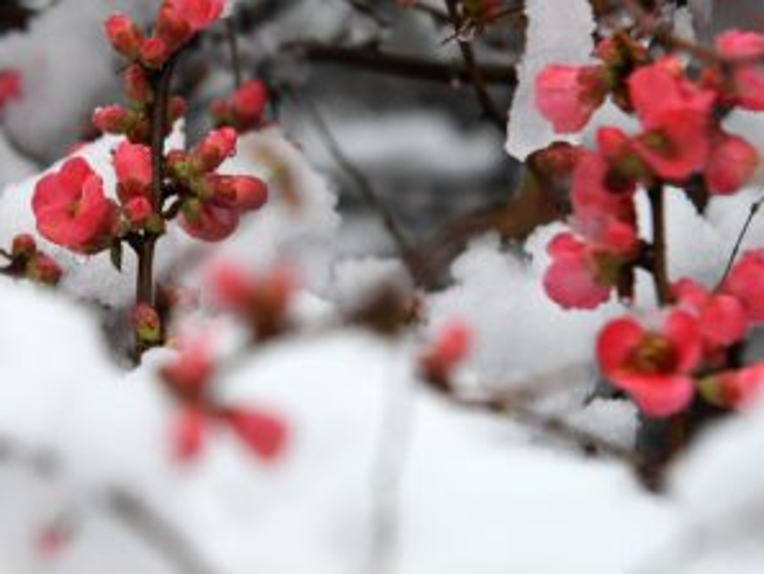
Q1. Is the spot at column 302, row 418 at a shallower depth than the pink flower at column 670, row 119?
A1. Yes

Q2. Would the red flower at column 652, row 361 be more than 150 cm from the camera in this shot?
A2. No

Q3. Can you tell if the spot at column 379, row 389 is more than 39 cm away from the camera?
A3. Yes

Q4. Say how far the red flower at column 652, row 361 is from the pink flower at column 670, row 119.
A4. 7.4 cm

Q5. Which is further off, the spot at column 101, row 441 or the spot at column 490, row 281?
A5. The spot at column 490, row 281

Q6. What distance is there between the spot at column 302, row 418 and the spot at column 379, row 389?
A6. 2.4 cm

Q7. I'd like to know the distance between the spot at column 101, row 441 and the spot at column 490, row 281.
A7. 44.5 cm

